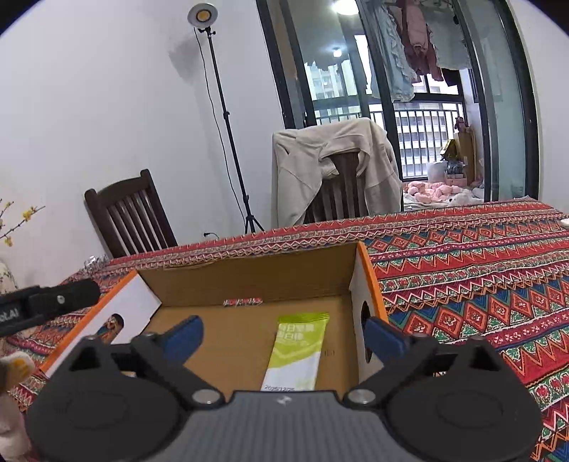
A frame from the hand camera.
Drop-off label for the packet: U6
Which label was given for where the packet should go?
The packet should go to the spot labelled U6.
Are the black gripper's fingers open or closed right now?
The gripper is open, with a gap between its two fingers.
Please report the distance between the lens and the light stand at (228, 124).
145.7 centimetres, roughly.
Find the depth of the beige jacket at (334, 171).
Estimated at 102.4 centimetres.
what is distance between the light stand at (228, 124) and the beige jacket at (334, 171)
They're about 83.9 centimetres apart.
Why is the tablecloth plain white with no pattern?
The tablecloth isn't plain white; it has a colourful pattern with a lot of red in it.
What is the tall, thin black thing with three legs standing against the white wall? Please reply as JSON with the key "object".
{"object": "tripod stand"}
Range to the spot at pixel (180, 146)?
Looks like 138.5 centimetres.
